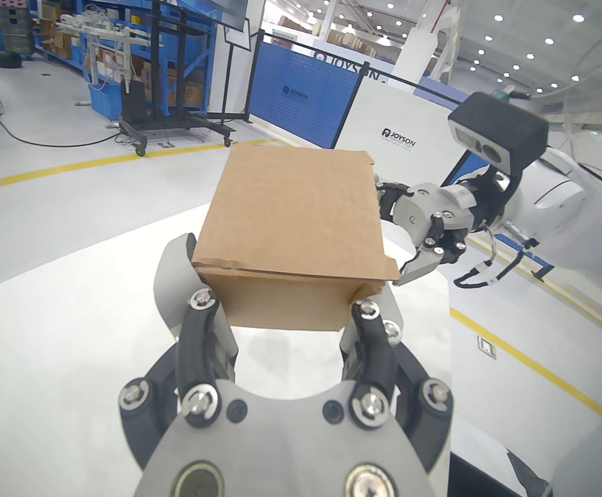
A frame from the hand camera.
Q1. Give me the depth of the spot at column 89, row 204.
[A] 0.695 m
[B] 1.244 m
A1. B

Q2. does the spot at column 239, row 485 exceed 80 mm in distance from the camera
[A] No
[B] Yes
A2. A

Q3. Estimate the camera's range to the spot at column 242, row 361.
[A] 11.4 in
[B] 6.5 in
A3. A

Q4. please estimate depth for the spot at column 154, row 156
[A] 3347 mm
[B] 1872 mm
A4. B

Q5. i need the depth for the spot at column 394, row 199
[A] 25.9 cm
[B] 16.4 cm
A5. A

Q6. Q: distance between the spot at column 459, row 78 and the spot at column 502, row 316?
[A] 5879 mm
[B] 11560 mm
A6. A

